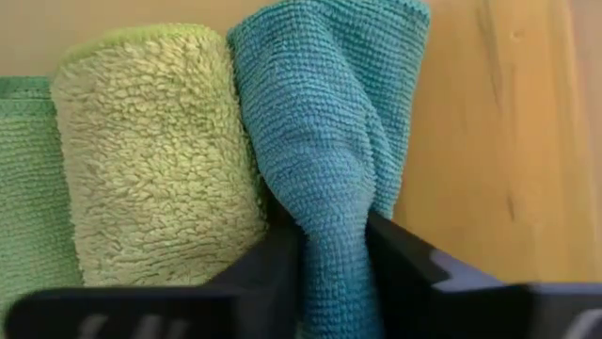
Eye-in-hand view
gripper line-up move for the teal towel located at x=328, y=150: Left by 0.003 m, then up by 0.031 m
remaining stroke from the gripper tips to the bright green towel located at x=27, y=179: 0.006 m
Image-frame vertical shift to point the gripper at the bright green towel located at x=27, y=179: Up
gripper-frame in-plane TCP move to the pale yellow-green towel located at x=154, y=154: Left by 0.054 m, then up by 0.029 m
the bright green towel located at x=27, y=179 horizontal side vs hand: Left
